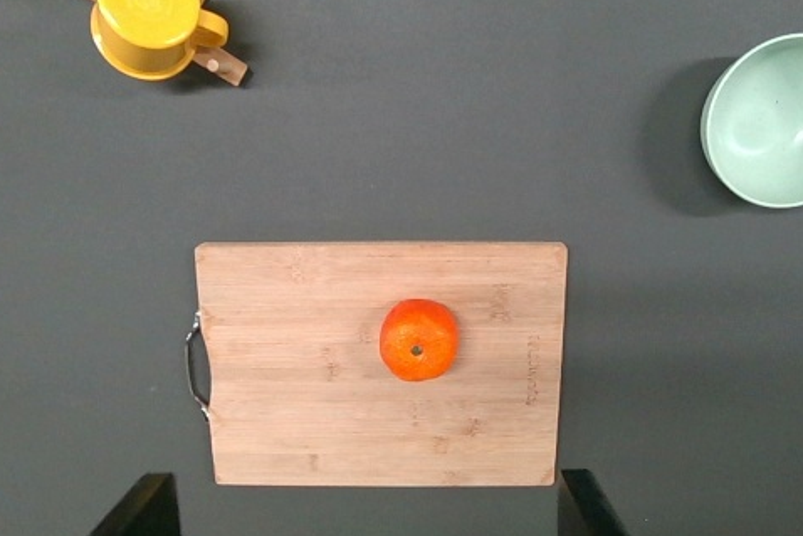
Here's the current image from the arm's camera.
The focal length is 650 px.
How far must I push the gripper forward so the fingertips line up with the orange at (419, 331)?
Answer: 36.9 cm
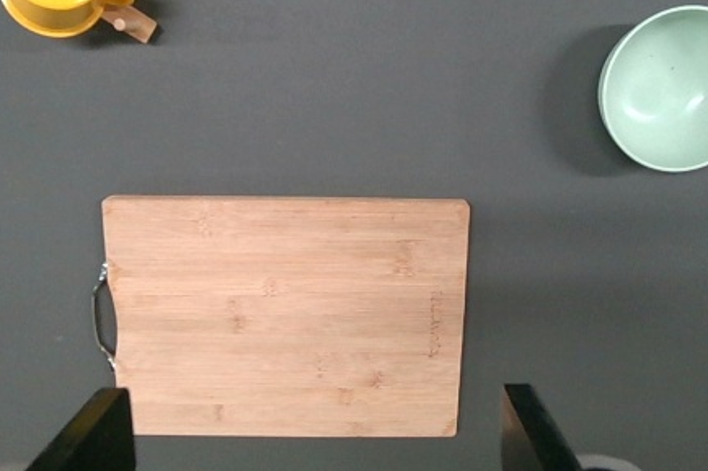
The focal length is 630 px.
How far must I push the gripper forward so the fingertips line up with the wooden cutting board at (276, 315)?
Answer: 42.0 cm
